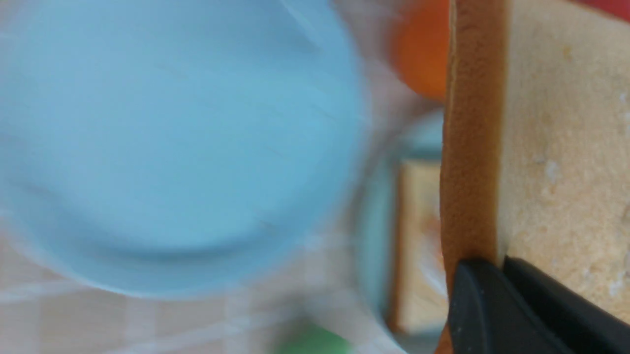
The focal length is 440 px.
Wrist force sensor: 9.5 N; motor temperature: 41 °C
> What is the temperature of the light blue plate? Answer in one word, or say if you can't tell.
Unknown
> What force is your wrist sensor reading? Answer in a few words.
9.5 N
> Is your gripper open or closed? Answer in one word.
Closed
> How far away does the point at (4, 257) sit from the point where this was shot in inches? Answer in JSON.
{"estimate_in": 7.4}
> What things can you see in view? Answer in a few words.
Bread slices, plates, orange and green objects, gripper
